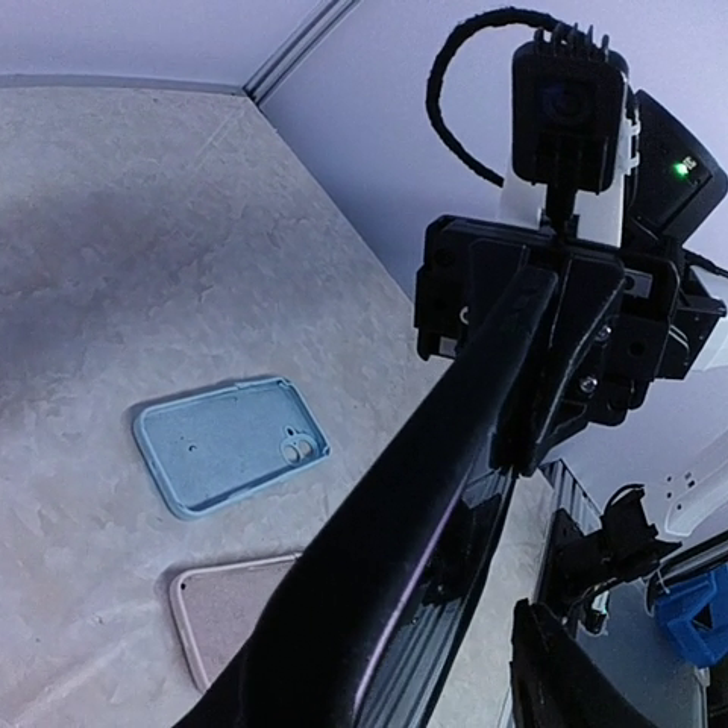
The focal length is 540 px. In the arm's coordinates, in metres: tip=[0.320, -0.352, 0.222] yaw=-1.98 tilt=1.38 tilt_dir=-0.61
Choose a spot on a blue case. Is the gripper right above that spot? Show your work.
Blue case: at (226, 440)
Spot straight below the gripper: (95, 706)
Offset right in the picture: about 0.035 m
Offset up in the picture: about 0.193 m
Picture right, in the arm's axes = (cos(yaw), sin(yaw)) = (cos(-1.98), sin(-1.98)) = (-0.398, -0.917)
Picture up, in the arm's axes = (-sin(yaw), cos(yaw)) = (0.917, -0.398)
Move = offset right * picture right + offset up * picture up = 0.035 * (-0.398, -0.917) + 0.193 * (0.917, -0.398) = (0.163, -0.109) m
Target = tip + move = (0.320, -0.352) + (0.163, -0.109) = (0.483, -0.461) m
Distance to move = sqrt(0.163^2 + (-0.109)^2) = 0.196 m
Lined up (within 0.02 m)? 0.196 >= 0.02, so no
